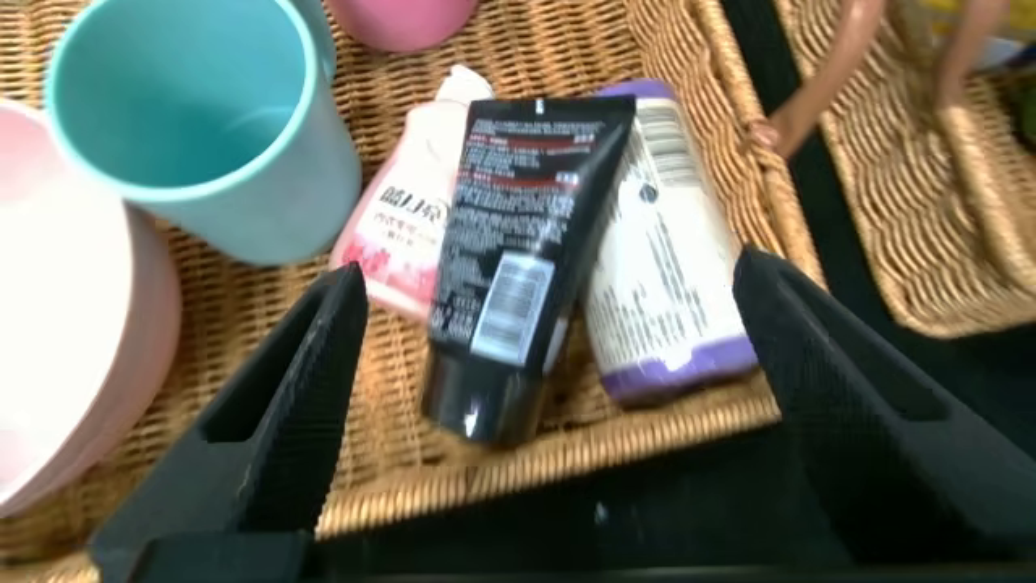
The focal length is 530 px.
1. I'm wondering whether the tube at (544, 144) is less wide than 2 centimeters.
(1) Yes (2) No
2
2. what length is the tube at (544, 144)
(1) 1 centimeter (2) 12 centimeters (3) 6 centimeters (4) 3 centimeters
2
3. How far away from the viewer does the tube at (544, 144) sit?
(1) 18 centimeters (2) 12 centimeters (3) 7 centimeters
1
